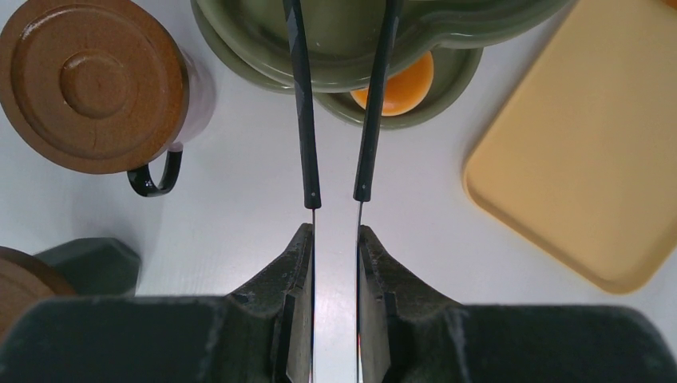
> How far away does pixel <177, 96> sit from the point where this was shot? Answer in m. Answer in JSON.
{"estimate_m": 0.21}
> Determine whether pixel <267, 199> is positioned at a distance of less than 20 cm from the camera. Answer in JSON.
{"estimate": false}
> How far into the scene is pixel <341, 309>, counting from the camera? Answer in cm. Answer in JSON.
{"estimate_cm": 34}
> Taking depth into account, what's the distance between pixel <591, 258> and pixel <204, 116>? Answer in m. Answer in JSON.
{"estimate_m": 0.39}
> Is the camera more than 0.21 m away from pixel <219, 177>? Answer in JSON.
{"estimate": true}
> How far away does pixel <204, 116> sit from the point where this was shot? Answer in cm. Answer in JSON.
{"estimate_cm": 29}
